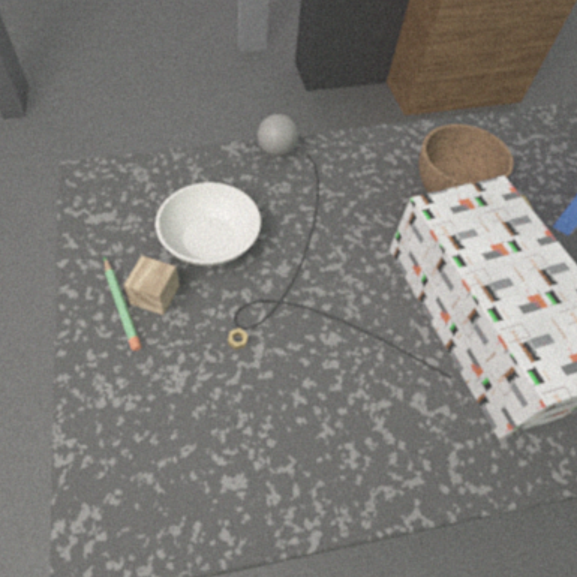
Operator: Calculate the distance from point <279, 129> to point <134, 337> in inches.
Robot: 13.3 inches
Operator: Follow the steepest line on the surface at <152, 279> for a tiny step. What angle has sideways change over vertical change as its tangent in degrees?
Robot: 90°
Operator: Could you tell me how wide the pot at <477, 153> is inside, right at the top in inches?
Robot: 4.2 inches
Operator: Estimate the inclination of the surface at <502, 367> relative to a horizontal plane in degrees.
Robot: 90°
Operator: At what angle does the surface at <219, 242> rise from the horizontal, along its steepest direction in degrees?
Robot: 0°
